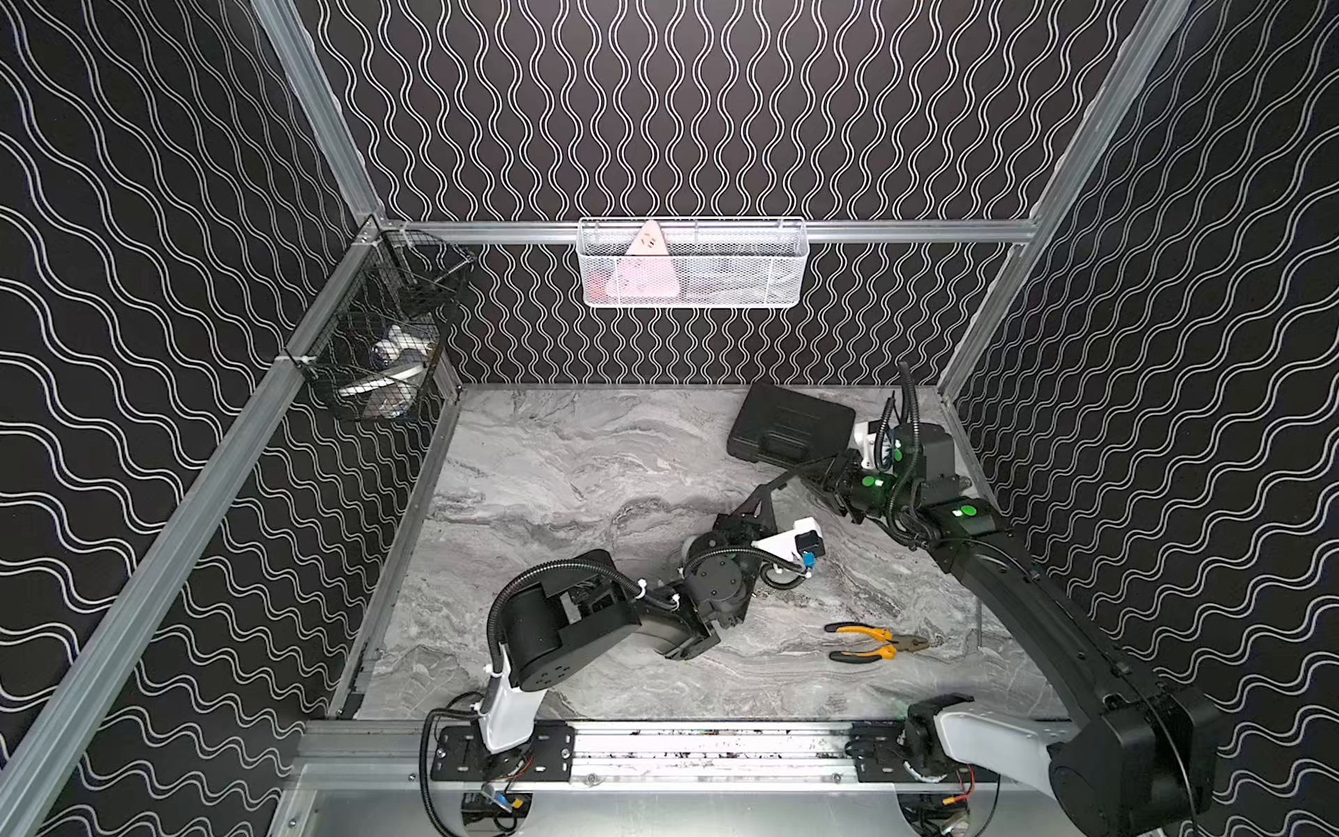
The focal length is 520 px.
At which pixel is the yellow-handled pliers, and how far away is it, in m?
(893, 642), 0.863 m
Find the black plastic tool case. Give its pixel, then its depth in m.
(774, 425), 1.090 m
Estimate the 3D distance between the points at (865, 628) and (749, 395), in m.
0.523
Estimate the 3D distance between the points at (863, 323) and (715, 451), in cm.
43.3
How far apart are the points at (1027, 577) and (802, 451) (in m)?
0.574
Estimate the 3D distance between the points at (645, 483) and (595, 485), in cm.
10.1
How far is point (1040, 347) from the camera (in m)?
0.956
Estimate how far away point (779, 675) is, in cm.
83.6
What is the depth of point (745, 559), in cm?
72.4
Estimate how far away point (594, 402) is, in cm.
120.3
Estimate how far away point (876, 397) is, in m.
1.230
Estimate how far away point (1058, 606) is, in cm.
47.5
